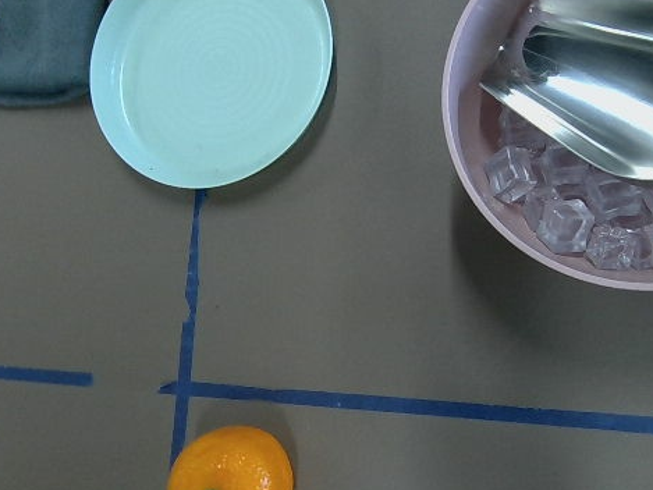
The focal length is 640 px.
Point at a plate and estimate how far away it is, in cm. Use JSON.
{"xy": [215, 45], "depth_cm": 47.6}
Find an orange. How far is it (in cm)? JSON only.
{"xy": [230, 485], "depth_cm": 38.1}
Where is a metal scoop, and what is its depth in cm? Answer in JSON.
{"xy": [650, 88], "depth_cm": 33.5}
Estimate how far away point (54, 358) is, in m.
0.474
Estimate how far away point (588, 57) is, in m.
0.356
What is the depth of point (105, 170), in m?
0.485
